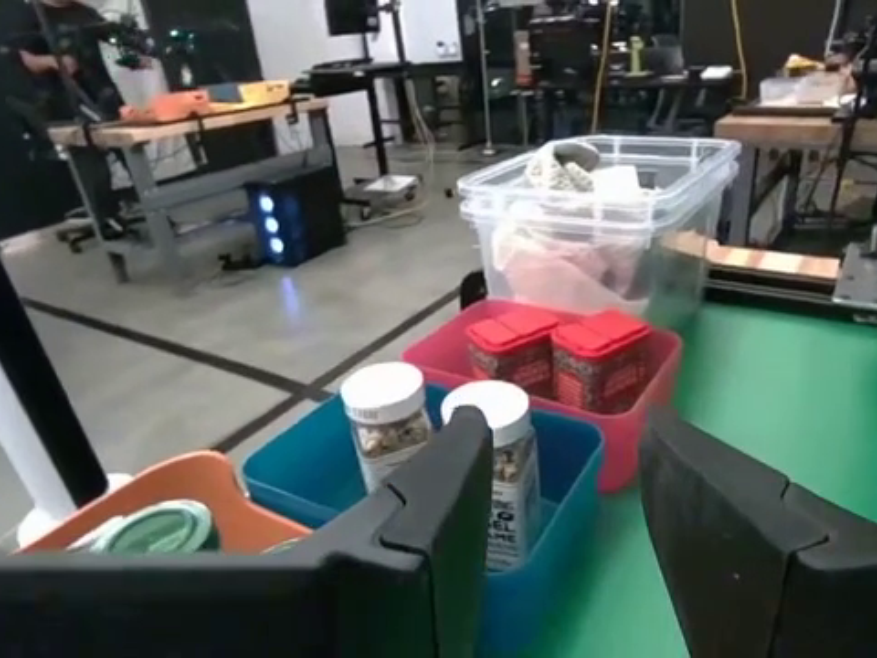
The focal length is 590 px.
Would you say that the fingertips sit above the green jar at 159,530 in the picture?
yes
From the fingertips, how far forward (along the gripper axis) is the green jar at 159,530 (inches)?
3.9
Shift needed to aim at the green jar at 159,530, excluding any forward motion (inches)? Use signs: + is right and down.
(-5.9, 3.9)
